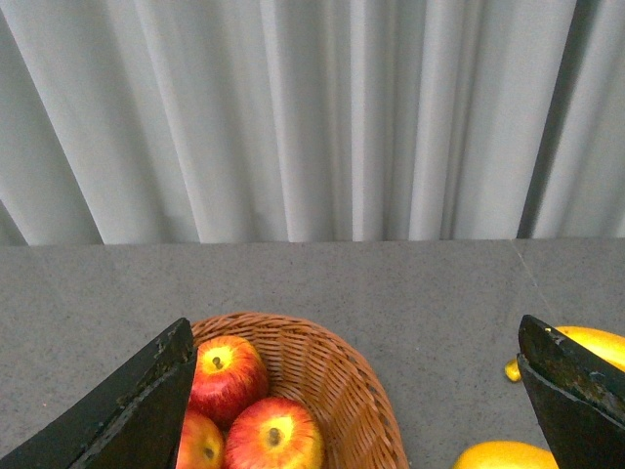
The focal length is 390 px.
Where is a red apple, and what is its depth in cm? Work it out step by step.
Pixel: (230, 380)
Opposite edges: (190, 407), (256, 350)
Size in the image = √((256 − 190)² + (407 − 350)²) = 87 px
Real size ≈ 6.5 cm
Depth = focal length × real size / size in the image = 390 × 6.5 / 87 = 29.1 cm
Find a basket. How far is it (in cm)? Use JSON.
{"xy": [315, 368], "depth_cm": 34.7}
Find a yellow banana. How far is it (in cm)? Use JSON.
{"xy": [604, 344], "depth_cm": 35.7}
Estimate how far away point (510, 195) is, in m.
0.532
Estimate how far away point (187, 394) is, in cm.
9.6
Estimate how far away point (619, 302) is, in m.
0.453
